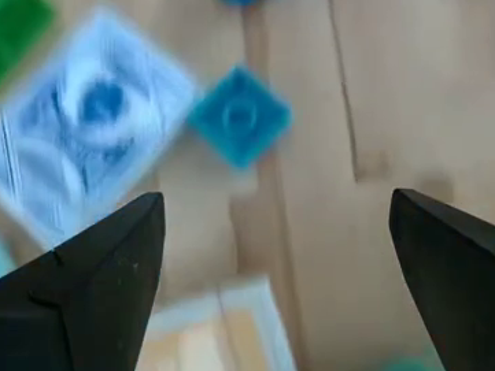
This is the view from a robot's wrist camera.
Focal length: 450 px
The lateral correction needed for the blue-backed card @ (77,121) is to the left.
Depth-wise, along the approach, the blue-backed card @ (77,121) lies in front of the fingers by 8.4 centimetres.
